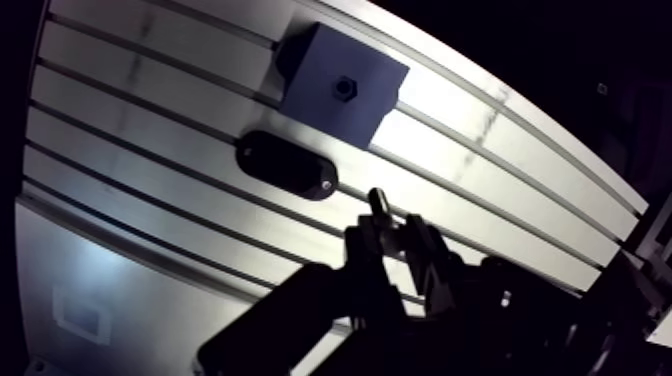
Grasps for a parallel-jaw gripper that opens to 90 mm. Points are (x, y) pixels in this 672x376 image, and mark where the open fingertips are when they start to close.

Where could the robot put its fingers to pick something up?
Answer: [[271, 192], [296, 132]]

